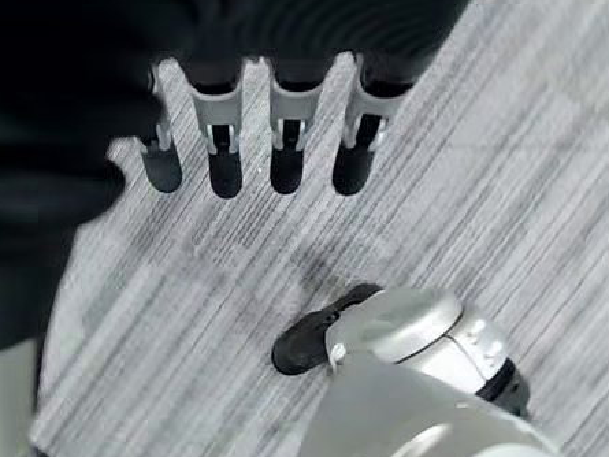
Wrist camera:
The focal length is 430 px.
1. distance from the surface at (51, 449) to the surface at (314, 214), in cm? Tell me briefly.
About 49.9 cm.
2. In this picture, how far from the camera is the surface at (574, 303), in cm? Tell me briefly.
Approximately 61.4 cm.
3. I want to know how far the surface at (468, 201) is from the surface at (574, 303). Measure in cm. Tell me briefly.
Best guess: 18.8 cm.
